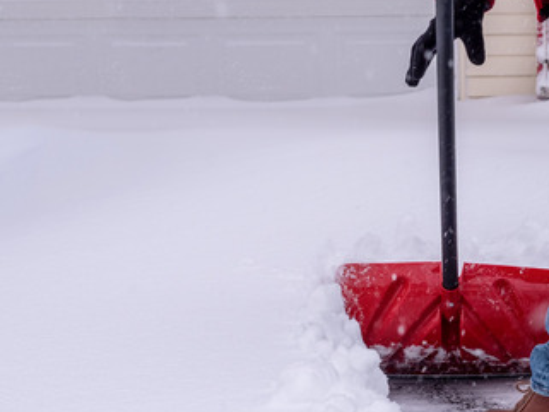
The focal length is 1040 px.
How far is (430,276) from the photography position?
2.45 metres

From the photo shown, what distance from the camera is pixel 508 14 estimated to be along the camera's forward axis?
20.2 ft

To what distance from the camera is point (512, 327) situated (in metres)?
2.37

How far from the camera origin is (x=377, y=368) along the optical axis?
2173mm

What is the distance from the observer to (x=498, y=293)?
7.73 ft

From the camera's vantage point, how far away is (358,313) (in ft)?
7.96

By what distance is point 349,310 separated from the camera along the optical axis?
2445 millimetres

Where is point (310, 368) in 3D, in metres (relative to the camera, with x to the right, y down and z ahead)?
(0.07, 0.30, 1.96)

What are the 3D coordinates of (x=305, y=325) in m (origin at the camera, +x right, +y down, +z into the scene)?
(0.07, 0.26, 2.32)

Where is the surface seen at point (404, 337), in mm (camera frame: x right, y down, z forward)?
(302, 305, 2405)

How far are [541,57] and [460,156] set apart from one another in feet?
6.75

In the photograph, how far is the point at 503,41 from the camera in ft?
20.1

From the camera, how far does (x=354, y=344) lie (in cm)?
230
